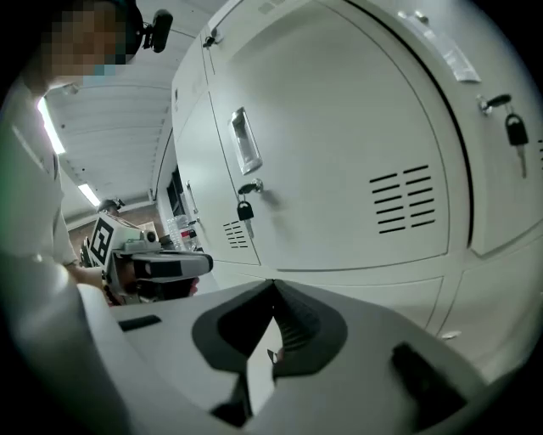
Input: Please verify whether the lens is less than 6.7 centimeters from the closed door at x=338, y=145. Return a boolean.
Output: False
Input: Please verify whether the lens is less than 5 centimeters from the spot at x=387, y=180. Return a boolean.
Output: False
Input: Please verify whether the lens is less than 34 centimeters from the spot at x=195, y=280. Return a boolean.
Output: True
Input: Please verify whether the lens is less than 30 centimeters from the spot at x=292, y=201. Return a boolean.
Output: True
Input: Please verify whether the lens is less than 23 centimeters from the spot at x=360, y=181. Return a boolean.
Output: True
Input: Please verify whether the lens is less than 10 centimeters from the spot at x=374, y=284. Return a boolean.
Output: False
